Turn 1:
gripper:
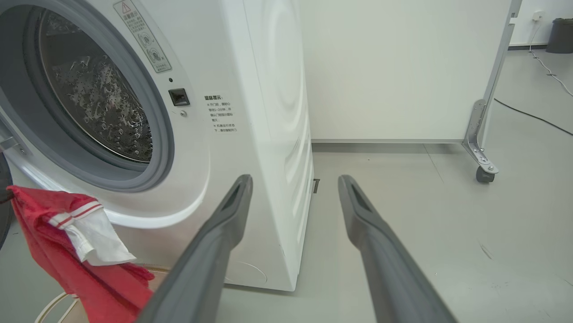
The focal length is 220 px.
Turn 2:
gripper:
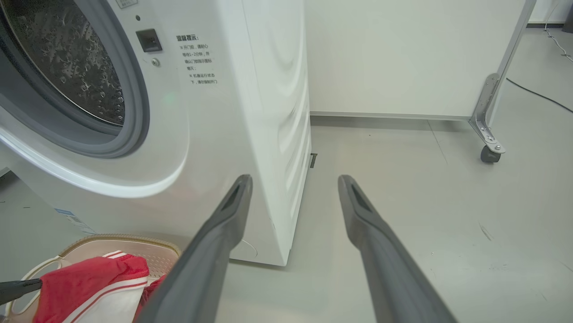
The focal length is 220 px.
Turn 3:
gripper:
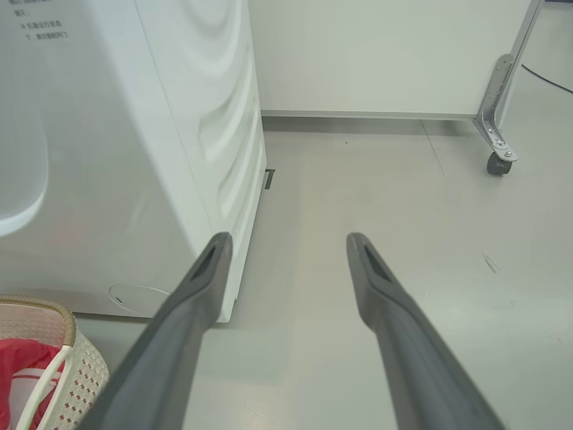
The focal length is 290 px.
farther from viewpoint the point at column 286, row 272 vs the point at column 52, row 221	the point at column 286, row 272
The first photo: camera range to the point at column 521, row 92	1.42 m
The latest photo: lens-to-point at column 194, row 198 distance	0.32 m
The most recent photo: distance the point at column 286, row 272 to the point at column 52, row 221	0.37 m
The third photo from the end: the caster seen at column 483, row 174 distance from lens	0.69 m
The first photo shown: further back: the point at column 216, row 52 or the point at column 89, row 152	the point at column 89, row 152
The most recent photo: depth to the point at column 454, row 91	0.78 m
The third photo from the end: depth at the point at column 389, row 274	0.06 m
